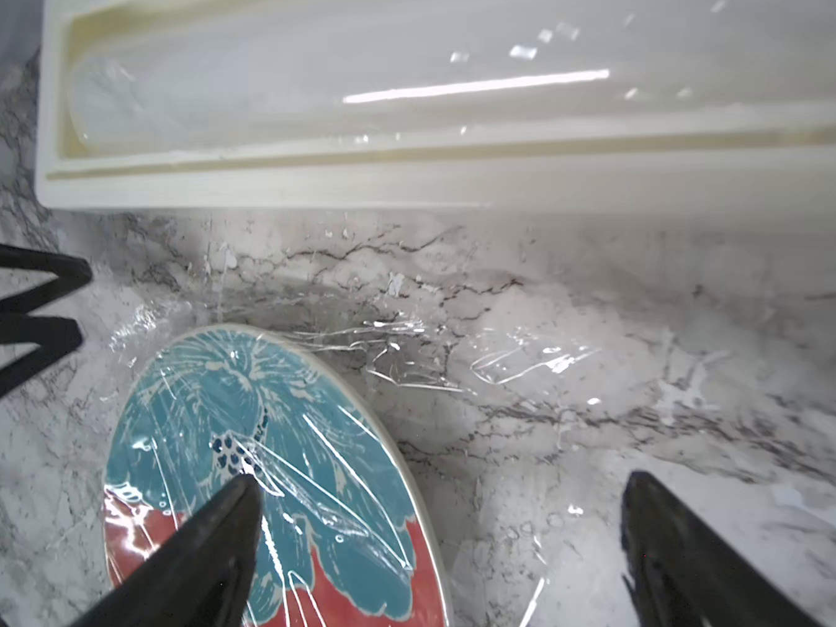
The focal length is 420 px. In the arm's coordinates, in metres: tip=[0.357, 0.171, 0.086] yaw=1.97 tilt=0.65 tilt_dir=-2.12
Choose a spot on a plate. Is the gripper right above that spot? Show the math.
Plate: at (238, 403)
Where the gripper would land: (512, 409)
Offset right in the image ≈ -0.130 m
Offset up in the image ≈ -0.008 m
Image right, in the arm's axes = (cos(yaw), sin(yaw)) = (cos(1.97), sin(1.97)) = (-0.389, 0.921)
Image up, in the arm's axes = (-sin(yaw), cos(yaw)) = (-0.921, -0.389)
Move = offset right · image right + offset up · image up = -0.130 · (-0.389, 0.921) + (-0.008) · (-0.921, -0.389) = (0.058, -0.117) m
Goal = tip + move = (0.357, 0.171) + (0.058, -0.117) = (0.415, 0.054) m
Distance to move = √(0.058² + (-0.117)²) = 0.131 m
Lined up (within 0.02 m)? 0.131 ≥ 0.02, so no
